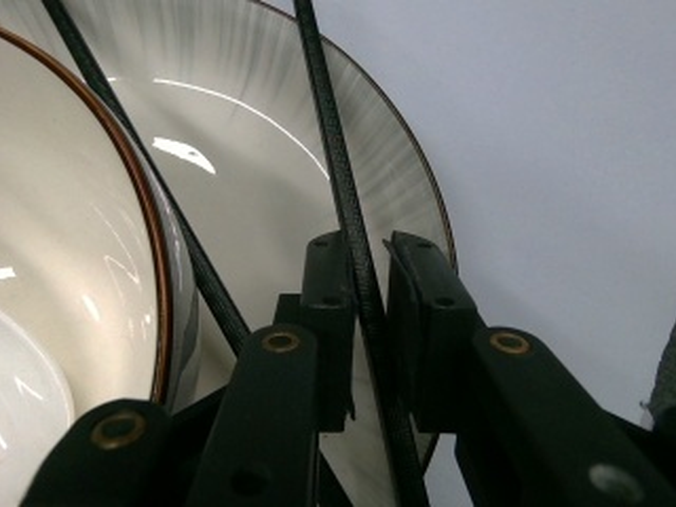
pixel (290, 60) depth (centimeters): 13.1
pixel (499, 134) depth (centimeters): 15.6
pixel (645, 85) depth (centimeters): 16.5
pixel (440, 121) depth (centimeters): 15.6
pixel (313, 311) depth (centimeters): 7.7
